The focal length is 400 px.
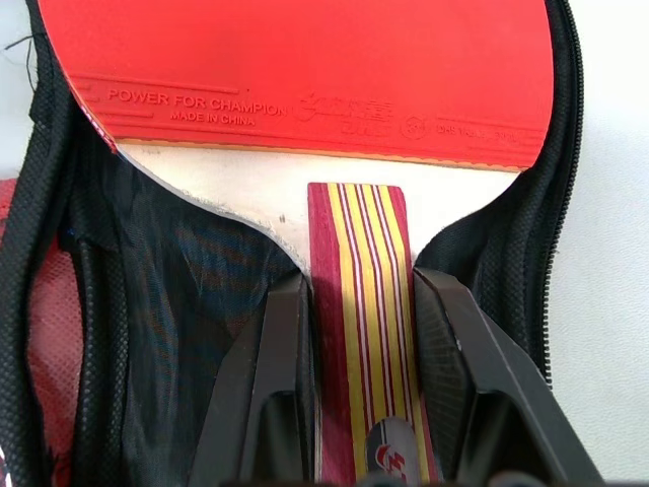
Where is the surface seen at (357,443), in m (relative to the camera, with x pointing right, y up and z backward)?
(0.008, -0.040, -0.079)

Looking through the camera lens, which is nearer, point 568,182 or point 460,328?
point 460,328

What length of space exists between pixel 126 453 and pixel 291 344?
2.50 inches

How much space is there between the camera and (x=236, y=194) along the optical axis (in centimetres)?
9.3

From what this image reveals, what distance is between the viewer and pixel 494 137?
4.52 inches

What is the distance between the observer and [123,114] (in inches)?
3.47

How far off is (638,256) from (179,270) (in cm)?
14.7

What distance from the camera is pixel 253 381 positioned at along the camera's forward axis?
6.2cm

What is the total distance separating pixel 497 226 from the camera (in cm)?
12.6

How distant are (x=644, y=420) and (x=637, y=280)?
43 mm

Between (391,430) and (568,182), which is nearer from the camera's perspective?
(391,430)

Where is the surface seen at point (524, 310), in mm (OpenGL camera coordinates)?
(62, -21, -120)

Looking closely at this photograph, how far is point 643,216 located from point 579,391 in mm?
65

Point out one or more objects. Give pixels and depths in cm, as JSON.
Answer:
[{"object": "table tennis paddle", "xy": [304, 70], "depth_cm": 10.2}]

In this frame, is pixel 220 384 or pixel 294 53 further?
pixel 294 53

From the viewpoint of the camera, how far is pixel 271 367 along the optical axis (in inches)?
2.53

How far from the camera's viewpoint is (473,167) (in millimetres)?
112

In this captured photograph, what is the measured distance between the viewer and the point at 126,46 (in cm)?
9.0
